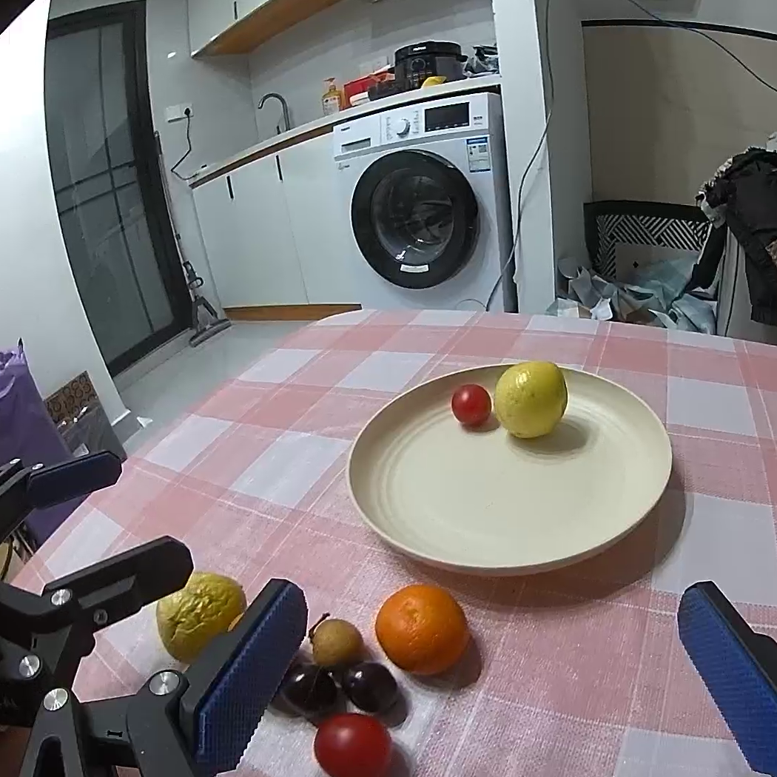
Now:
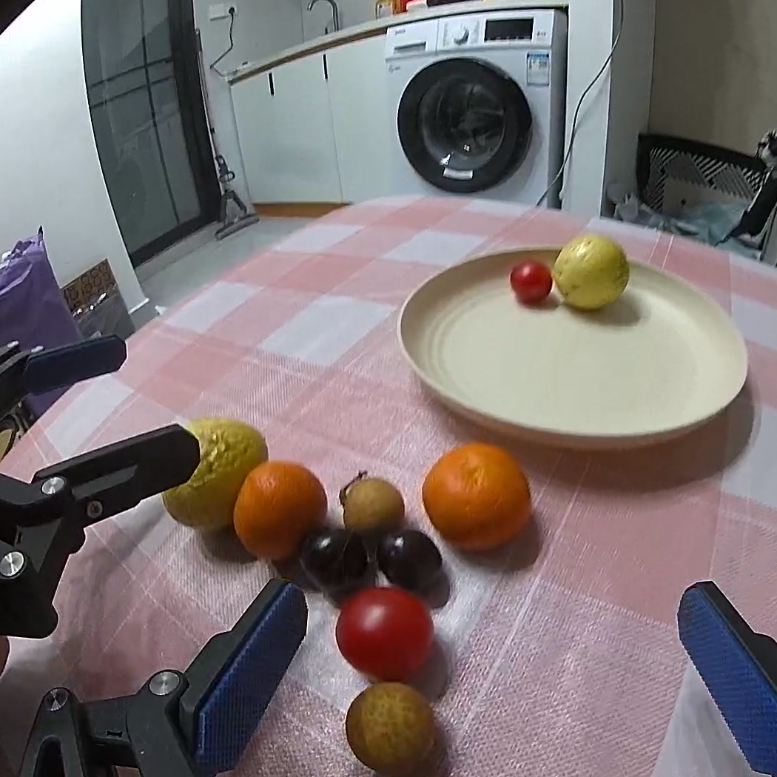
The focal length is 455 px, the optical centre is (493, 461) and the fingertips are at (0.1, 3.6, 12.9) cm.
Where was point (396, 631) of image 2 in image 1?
[363, 746]
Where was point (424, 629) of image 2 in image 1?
[386, 743]
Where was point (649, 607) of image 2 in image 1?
[582, 708]
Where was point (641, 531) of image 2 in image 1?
[573, 642]
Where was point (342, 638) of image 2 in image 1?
[319, 753]
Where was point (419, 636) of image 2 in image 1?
[382, 749]
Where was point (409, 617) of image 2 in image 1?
[373, 734]
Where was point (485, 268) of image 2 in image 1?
[428, 394]
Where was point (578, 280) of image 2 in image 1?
[515, 410]
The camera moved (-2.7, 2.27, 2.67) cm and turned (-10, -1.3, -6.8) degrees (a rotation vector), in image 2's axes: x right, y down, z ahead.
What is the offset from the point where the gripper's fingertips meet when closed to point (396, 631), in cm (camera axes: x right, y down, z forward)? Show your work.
Same point in image 1: (363, 746)
Lens distortion: too large to triangulate
Depth by eye ≈ 12.3 cm
Right of the camera ≈ -2.8 cm
Down from the camera ≈ 4.9 cm
Offset = (right, down, depth) − fingertips = (-2.8, 4.9, 12.3) − (0.1, 3.6, 12.9) = (-2.9, 1.3, -0.6) cm
Between the fingers? maybe
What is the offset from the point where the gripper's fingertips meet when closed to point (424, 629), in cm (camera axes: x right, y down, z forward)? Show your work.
Same point in image 1: (386, 743)
Lens distortion: too large to triangulate
Depth by eye ≈ 12.9 cm
Right of the camera ≈ -2.1 cm
Down from the camera ≈ 5.0 cm
Offset = (right, down, depth) − fingertips = (-2.1, 5.0, 12.9) − (0.1, 3.6, 12.9) = (-2.2, 1.4, 0.0) cm
Between the fingers? maybe
